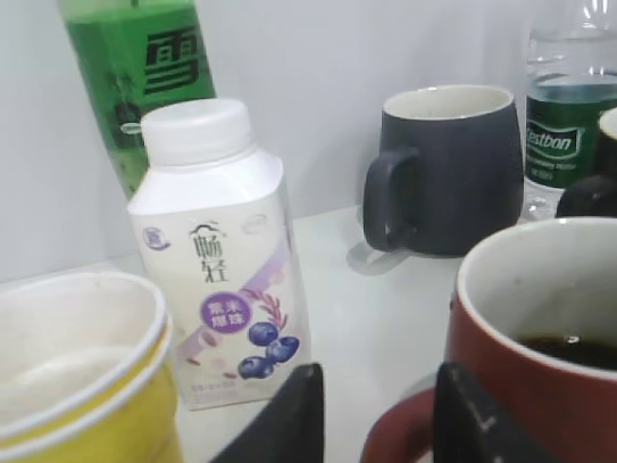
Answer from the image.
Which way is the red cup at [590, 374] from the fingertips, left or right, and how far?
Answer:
4 centimeters right.
